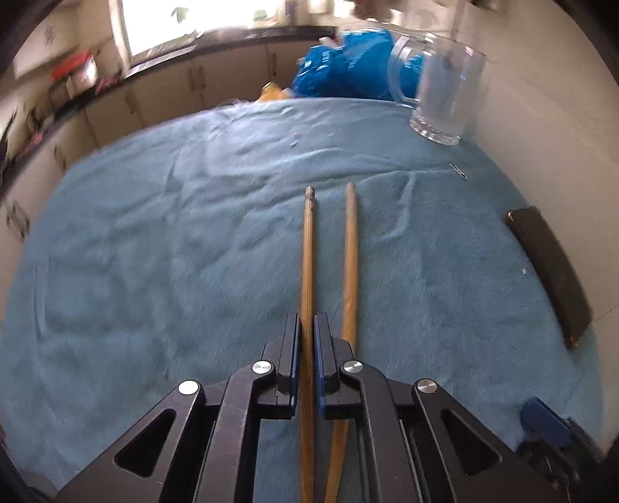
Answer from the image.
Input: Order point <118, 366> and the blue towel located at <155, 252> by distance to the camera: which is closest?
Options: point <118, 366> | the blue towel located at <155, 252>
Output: point <118, 366>
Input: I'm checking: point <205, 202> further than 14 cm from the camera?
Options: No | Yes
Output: Yes
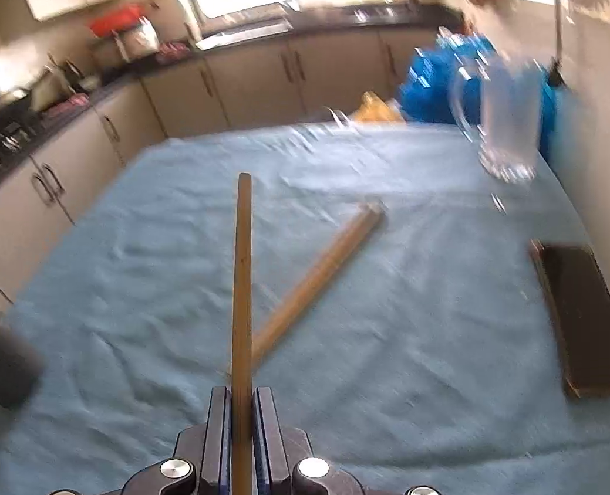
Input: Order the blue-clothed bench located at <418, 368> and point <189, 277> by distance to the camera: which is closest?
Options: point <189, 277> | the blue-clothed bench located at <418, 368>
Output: the blue-clothed bench located at <418, 368>
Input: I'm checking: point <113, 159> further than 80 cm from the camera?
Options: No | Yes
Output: Yes
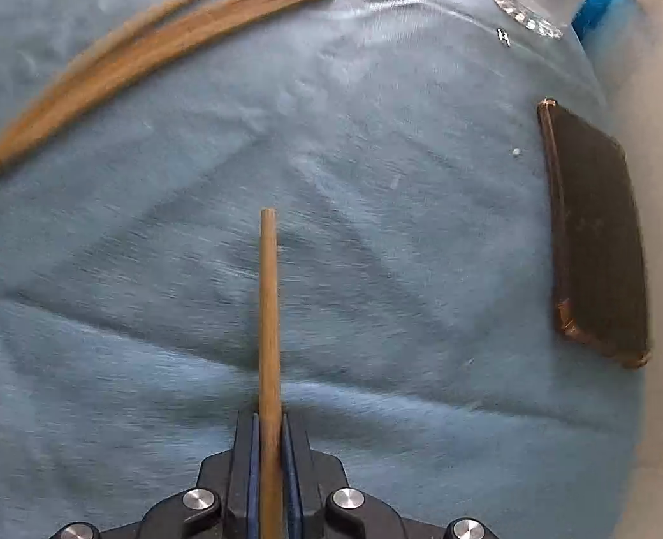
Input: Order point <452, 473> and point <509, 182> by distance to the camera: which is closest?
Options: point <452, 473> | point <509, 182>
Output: point <452, 473>
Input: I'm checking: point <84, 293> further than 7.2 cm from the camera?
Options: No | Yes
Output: Yes
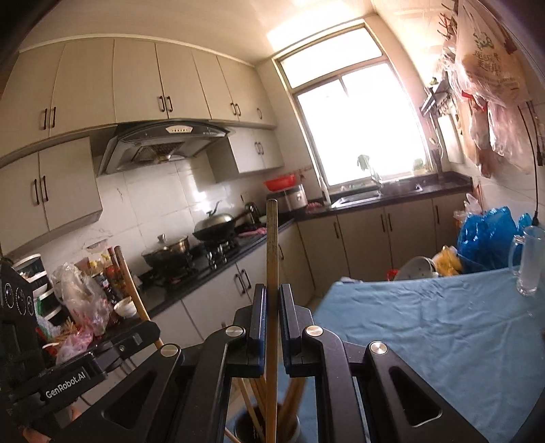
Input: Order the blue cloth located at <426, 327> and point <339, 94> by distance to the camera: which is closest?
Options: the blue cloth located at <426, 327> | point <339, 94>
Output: the blue cloth located at <426, 327>
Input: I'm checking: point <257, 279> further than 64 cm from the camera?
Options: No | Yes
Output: Yes
